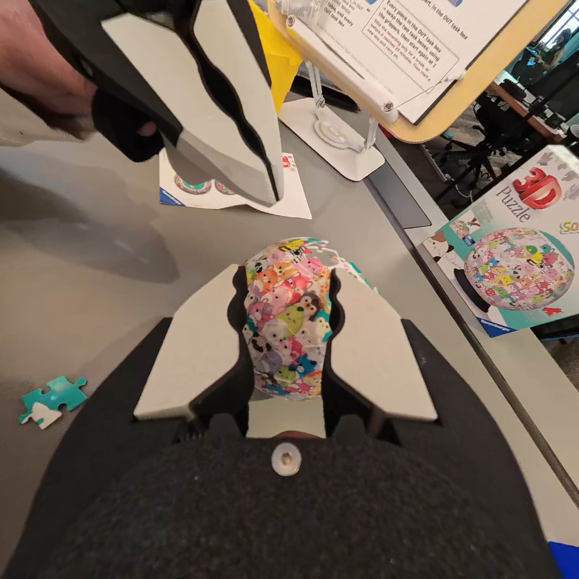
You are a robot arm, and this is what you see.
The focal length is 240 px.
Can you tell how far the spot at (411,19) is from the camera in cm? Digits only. 31.6
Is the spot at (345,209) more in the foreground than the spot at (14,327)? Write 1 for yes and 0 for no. 0
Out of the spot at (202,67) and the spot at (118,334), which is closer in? spot at (202,67)
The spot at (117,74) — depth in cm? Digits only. 9.3
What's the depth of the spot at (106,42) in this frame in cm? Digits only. 9.1
